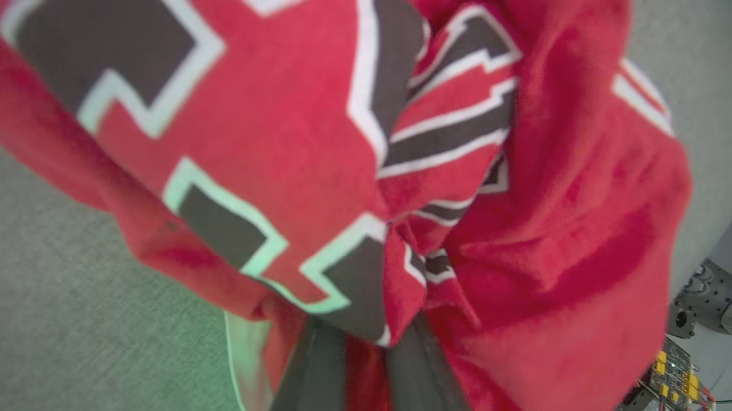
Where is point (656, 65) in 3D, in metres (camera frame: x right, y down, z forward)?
(0.133, -0.061, 0.120)

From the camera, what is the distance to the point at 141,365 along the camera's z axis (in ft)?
0.301

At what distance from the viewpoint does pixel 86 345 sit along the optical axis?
8.9 centimetres

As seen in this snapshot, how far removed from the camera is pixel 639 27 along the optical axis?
0.115 meters

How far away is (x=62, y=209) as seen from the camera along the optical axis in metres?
0.086

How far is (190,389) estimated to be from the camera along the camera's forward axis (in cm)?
9.5

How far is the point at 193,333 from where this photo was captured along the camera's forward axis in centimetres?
9.3

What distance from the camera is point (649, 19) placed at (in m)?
0.117

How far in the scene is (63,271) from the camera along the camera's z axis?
87 millimetres

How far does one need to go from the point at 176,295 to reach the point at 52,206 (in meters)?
0.049

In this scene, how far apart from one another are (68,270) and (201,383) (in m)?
0.057

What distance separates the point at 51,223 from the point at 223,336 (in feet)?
0.217

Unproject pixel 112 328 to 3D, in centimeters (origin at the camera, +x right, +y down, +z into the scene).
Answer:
(-8.4, 4.3, 9.0)

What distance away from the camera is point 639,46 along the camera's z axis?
117mm

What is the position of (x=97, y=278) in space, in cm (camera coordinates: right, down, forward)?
(-8.7, 2.6, 8.8)
